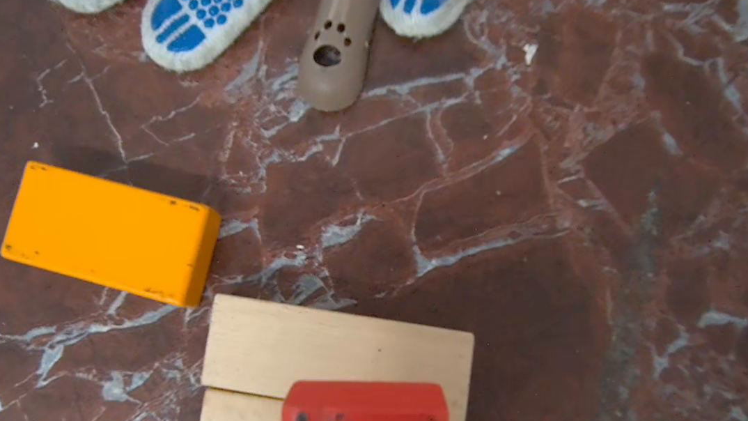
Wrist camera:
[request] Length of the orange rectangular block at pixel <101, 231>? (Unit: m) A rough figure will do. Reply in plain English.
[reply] That's around 0.06 m.
